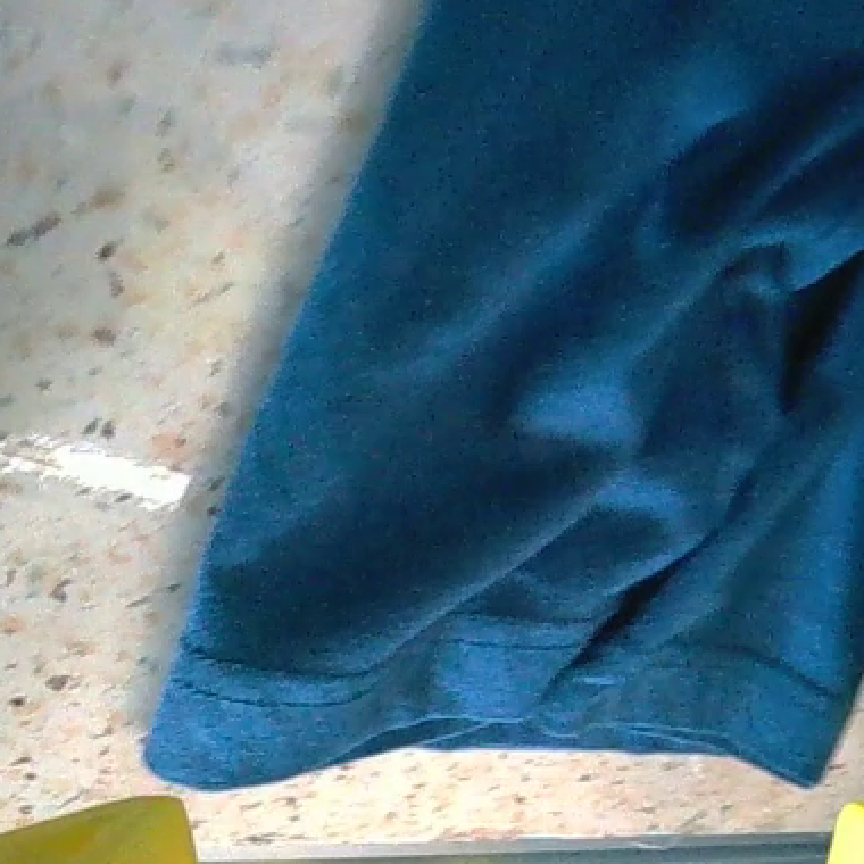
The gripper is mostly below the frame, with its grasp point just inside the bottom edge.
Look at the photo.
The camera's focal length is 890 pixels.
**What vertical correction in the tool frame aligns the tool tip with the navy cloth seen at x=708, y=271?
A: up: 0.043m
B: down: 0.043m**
A: up: 0.043m

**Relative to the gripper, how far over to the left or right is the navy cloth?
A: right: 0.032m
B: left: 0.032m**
A: right: 0.032m

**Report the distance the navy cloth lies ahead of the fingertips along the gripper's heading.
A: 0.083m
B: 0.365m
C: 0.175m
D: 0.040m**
A: 0.083m

